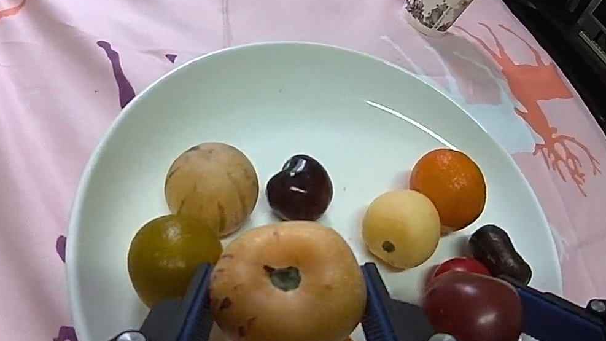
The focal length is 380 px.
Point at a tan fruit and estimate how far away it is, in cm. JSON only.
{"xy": [212, 182], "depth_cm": 15.2}
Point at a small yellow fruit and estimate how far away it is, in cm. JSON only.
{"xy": [400, 226], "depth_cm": 16.6}
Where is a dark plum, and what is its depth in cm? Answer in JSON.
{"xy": [301, 190], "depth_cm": 17.3}
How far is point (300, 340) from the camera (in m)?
0.094
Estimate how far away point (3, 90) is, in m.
0.189
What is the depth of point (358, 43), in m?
0.302
